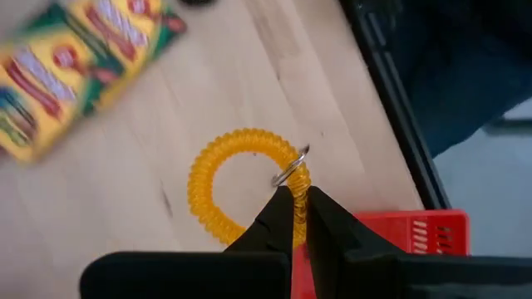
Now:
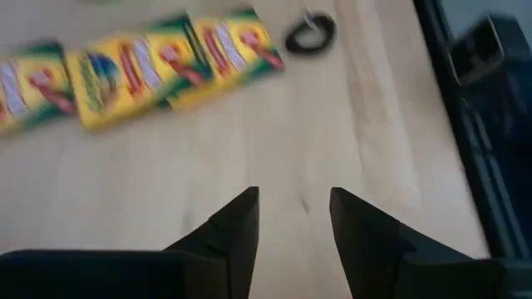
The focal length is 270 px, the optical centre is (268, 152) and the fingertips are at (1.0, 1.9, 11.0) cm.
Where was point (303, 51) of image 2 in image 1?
[199, 0]
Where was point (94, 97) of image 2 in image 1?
[14, 132]
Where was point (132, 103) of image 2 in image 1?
[57, 123]
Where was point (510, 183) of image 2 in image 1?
[404, 68]
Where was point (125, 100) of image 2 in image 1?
[48, 124]
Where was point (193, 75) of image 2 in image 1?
[102, 72]
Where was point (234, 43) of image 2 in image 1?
[126, 17]
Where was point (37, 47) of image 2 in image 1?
out of view
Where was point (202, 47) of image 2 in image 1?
[95, 36]
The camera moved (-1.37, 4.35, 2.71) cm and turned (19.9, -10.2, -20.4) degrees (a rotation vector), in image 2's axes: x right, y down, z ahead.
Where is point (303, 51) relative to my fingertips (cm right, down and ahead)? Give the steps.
Match in image 1: (199, 0)
Lens distortion: small
Corrected for the turn = (199, 0) rotated by (-19.9, 10.2, 20.4) degrees = (287, 102)
Disparity in y = 102 − 51 = 51 px
Pixels from centre = 102 − 152 = -50 px
Depth = (focal length × move down − pixels from centre × move ahead) / disparity = (270 × 4.35 − (-50) × 2.71) / 51 = (1174.5 − (-135.5)) / 51 = 1310 / 51 = 25.7 cm
Right of the camera = (x − centre x) × depth / focal length = (303 − 268) × 25.7 / 270 = 3.3 cm
Down from the camera = (y − centre y) × depth / focal length = (51 − 152) × 25.7 / 270 = -9.6 cm
From the fingertips = (right, down, depth) − fingertips = (3.3, -9.6, 25.7) − (1.0, 1.9, 11.0) = (2.3, -11.5, 14.7) cm
Between the fingers? no
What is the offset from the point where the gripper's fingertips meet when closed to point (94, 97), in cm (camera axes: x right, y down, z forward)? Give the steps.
Match in image 1: (14, 132)
Lens distortion: small
Corrected for the turn = (14, 132) rotated by (-19.9, 10.2, 20.4) degrees = (98, 153)
Disparity in y = 153 − 97 = 56 px
Pixels from centre = 153 − 152 = 1 px
Depth = (focal length × move down − pixels from centre × move ahead) / disparity = (270 × 4.35 − 1 × 2.71) / 56 = (1174.5 − 2.71) / 56 = 1171.79 / 56 = 20.9 cm
Right of the camera = (x − centre x) × depth / focal length = (94 − 268) × 20.9 / 270 = -13.5 cm
Down from the camera = (y − centre y) × depth / focal length = (97 − 152) × 20.9 / 270 = -4.3 cm
From the fingertips = (right, down, depth) − fingertips = (-13.5, -4.3, 20.9) − (1.0, 1.9, 11.0) = (-14.5, -6.2, 9.9) cm
Between the fingers? no
